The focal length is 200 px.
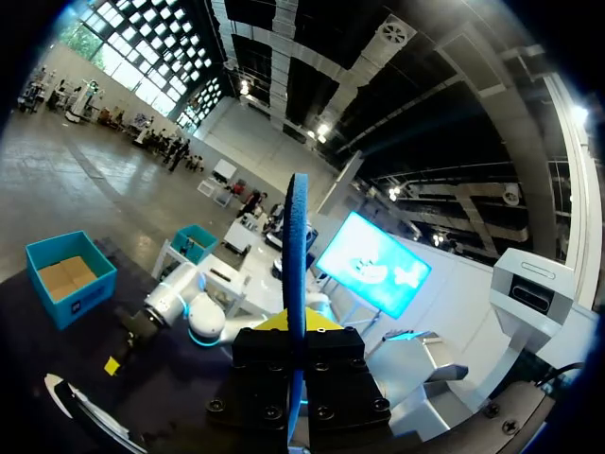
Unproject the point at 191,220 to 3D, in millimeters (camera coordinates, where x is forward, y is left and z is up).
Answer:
(4183, 2563, 256)

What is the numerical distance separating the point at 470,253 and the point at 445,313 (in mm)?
6819

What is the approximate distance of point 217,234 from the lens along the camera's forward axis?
4.623 meters

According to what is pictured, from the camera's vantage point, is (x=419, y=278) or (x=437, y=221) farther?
(x=437, y=221)

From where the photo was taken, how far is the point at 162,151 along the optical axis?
272.24 inches

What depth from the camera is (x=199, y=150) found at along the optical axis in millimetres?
7682

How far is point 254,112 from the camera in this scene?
8018 millimetres

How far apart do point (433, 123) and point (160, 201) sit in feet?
23.395

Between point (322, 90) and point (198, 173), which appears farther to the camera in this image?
point (198, 173)

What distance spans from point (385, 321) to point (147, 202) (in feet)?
16.735

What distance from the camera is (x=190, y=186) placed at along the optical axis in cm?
654.5

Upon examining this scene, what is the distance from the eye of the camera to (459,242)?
6.497 m

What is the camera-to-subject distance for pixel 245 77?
6832mm

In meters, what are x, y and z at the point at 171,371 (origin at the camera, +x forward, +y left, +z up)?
(0.470, 0.463, -0.499)

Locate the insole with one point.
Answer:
(296,246)

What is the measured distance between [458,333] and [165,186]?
7.067m

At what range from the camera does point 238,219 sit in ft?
14.130

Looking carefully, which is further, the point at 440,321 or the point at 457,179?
the point at 457,179
